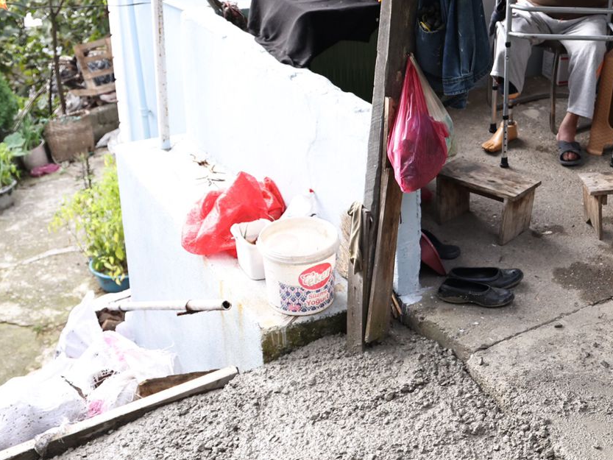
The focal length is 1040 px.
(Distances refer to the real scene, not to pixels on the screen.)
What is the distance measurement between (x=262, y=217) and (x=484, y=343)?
164 centimetres

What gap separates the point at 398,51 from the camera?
179 inches

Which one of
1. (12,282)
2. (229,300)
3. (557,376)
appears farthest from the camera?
(12,282)

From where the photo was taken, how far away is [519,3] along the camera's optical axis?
21.4 feet

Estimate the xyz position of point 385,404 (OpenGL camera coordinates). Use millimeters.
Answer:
(345, -754, -4494)

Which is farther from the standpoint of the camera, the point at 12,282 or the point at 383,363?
the point at 12,282

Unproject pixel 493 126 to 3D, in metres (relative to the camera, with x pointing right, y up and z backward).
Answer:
(1.26, 0.69, -6.91)

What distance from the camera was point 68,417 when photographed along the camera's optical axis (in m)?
5.70

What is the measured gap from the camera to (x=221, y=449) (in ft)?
14.7

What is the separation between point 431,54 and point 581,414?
1803 millimetres

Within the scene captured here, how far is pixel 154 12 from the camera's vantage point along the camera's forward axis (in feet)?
24.1

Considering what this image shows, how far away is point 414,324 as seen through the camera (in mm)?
4947

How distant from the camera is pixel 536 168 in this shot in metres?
6.37

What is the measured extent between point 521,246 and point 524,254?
9 cm

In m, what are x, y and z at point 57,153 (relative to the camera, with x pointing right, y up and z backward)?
(-3.46, 1.08, -15.31)

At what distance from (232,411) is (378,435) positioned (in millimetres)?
720

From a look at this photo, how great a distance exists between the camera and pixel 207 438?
4561mm

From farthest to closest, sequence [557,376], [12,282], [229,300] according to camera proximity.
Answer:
[12,282], [229,300], [557,376]

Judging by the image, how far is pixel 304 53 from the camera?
5870 mm

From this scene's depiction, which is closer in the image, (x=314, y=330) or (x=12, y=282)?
(x=314, y=330)

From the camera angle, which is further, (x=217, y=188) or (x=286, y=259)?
(x=217, y=188)

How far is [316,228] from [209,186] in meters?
1.51

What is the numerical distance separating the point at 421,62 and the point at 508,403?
64.7 inches
